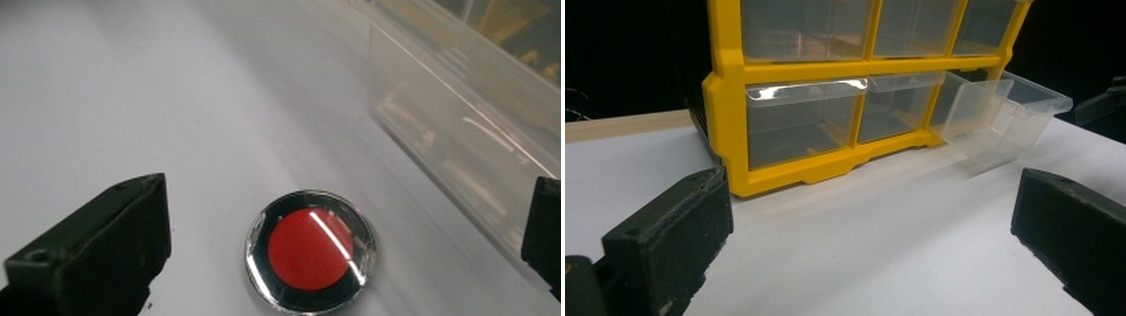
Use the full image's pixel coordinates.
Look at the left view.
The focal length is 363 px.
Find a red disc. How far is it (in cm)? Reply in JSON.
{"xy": [312, 253], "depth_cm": 17.3}
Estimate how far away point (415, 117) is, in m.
0.176
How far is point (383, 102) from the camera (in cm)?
19.8
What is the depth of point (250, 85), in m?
0.247
